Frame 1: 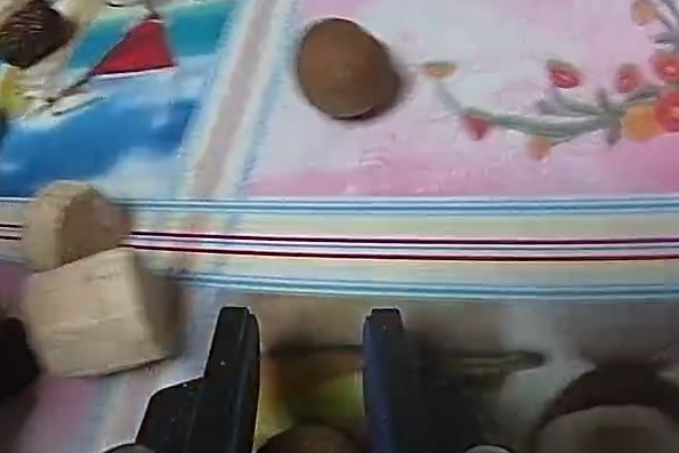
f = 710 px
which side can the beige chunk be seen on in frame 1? left
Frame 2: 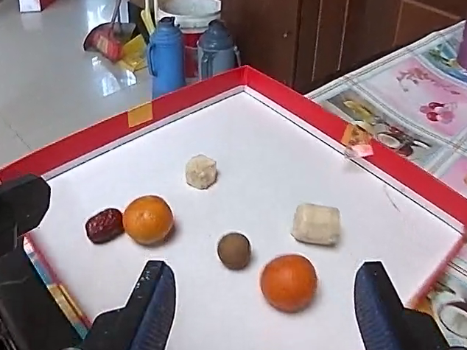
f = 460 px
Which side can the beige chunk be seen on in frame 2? right
